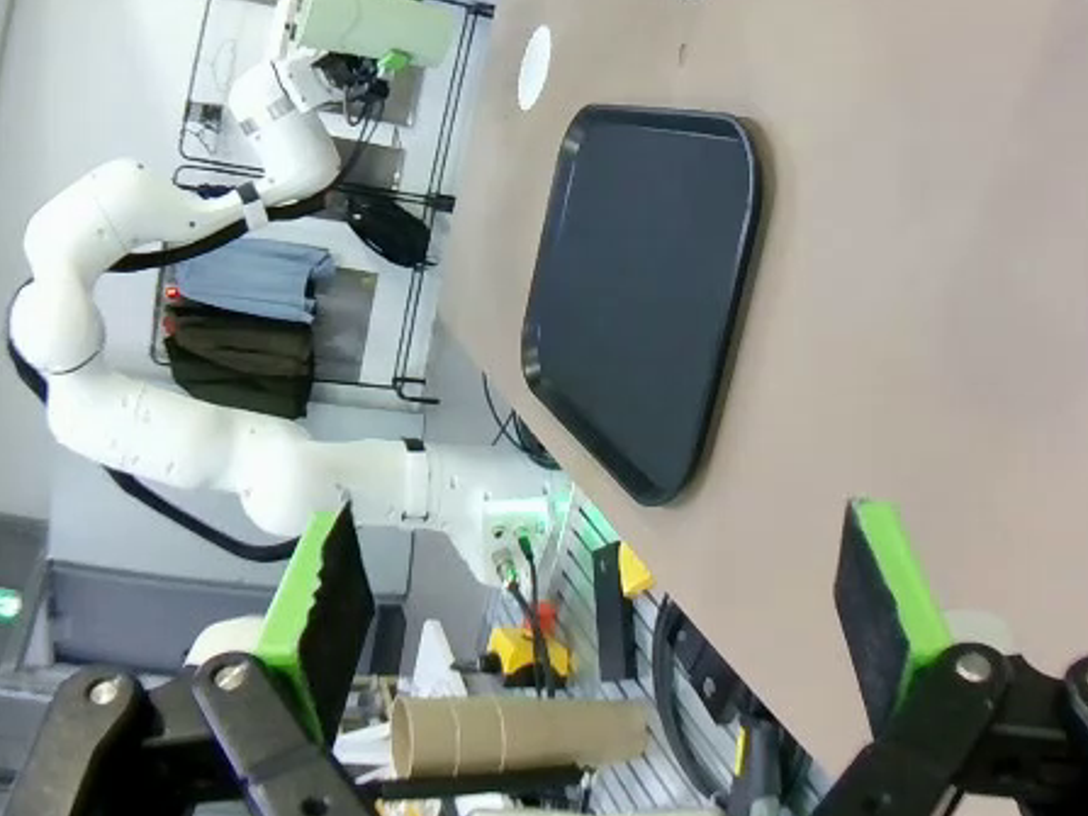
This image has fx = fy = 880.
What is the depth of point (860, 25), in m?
0.45
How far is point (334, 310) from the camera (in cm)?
438.1
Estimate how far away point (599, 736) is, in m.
0.79
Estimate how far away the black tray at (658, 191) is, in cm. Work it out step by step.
Physical size ~ 26.4 cm
Opposite edges: (601, 462), (675, 111)
Size in pixels = sqrt((675 - 601)**2 + (462 - 111)**2) = 359 px
Distance = focal length * physical size / size in pixels = 880 * 26.4 / 359 = 64.7 cm
